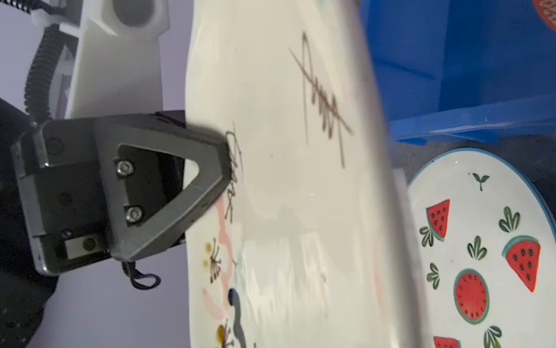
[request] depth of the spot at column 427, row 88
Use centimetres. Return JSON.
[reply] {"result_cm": 40.9}
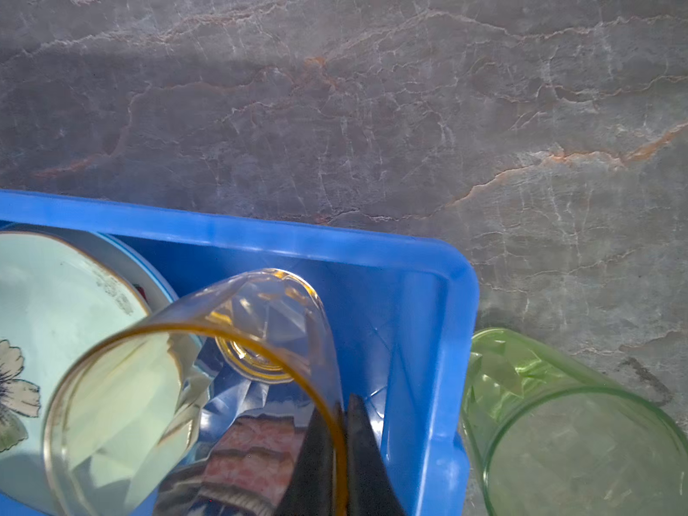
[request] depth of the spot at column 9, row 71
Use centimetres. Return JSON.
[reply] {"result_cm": 21.6}
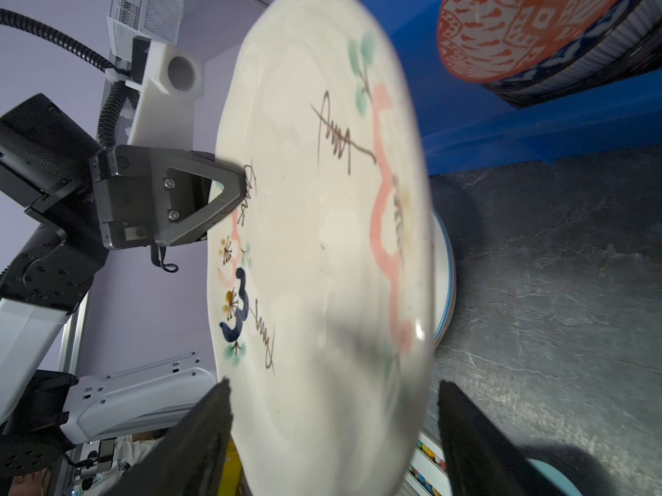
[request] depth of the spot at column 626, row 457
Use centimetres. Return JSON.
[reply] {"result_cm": 17.9}
